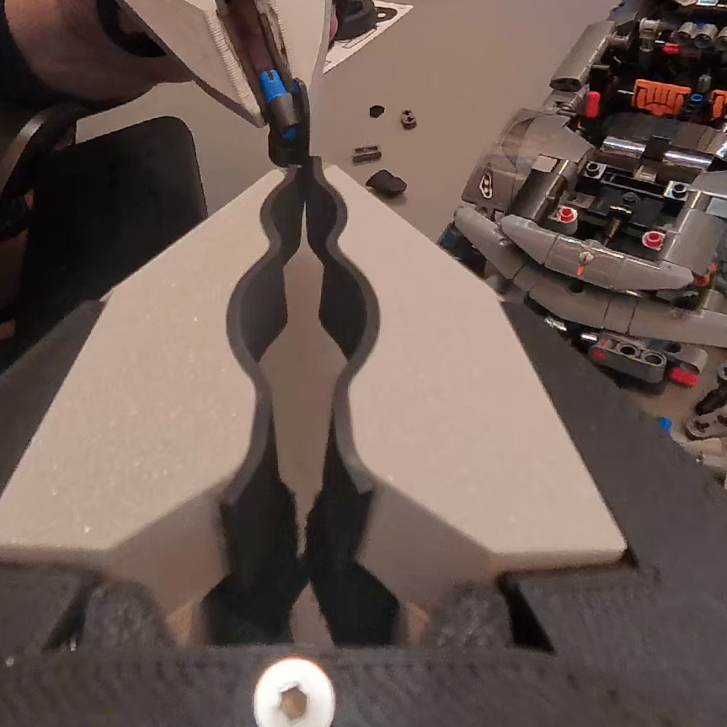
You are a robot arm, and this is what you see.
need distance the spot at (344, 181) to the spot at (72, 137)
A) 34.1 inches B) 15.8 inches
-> B)
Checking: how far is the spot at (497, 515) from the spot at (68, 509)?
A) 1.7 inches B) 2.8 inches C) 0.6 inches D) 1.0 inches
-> A)
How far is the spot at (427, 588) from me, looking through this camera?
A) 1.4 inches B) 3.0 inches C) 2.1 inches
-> B)
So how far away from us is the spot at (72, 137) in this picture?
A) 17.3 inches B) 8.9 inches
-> A)
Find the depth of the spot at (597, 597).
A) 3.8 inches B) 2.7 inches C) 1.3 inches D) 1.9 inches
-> B)
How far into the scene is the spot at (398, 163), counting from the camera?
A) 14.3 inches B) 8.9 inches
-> A)
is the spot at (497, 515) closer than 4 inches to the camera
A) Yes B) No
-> A)
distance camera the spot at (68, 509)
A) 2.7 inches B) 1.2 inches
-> A)
